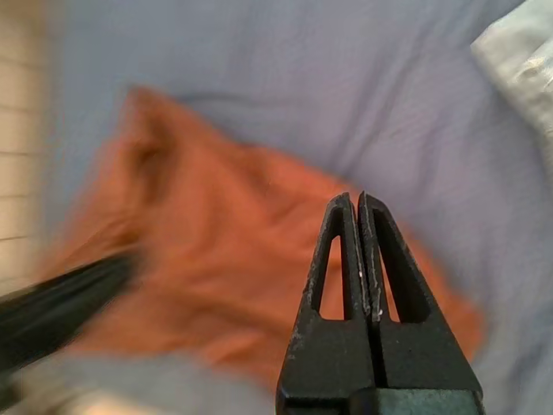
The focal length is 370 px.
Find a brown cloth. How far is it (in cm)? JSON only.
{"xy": [205, 200], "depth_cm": 30.9}
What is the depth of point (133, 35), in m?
0.388
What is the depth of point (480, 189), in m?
0.316
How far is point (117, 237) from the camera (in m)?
0.354
